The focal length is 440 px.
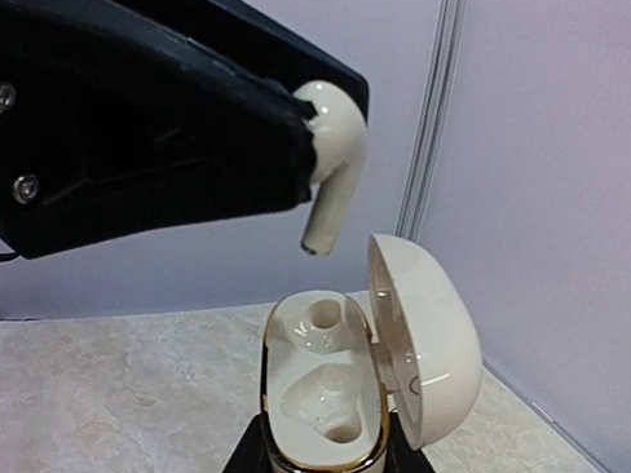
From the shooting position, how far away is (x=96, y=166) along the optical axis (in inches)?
3.24

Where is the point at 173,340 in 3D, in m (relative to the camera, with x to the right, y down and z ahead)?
(-0.194, 0.144, 0.575)

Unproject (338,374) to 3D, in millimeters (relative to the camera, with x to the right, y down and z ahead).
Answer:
(4, 27, 83)

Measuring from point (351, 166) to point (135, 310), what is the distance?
26.86 inches

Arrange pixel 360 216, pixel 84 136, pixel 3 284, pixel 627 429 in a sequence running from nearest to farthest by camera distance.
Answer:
pixel 84 136
pixel 627 429
pixel 3 284
pixel 360 216

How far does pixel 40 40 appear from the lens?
5.8 centimetres

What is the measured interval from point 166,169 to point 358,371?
51 mm

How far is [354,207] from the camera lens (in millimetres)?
760

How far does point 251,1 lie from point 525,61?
0.40 m

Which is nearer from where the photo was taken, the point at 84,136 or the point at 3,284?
the point at 84,136

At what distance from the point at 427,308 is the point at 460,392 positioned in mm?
16

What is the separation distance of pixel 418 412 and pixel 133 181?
63 mm

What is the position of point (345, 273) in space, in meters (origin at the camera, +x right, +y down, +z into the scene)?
(0.056, 0.068, 0.814)

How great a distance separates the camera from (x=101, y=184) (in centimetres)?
8.0

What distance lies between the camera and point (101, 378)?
1.577 feet

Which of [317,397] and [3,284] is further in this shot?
[3,284]

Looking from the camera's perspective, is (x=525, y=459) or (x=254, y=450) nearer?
(x=254, y=450)

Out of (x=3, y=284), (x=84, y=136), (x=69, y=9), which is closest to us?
(x=69, y=9)

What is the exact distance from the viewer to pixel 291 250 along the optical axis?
745mm

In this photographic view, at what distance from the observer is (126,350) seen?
0.54 meters

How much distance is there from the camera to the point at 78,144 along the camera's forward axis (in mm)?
80

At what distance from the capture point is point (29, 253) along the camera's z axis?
0.09m

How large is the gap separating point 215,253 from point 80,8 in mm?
643
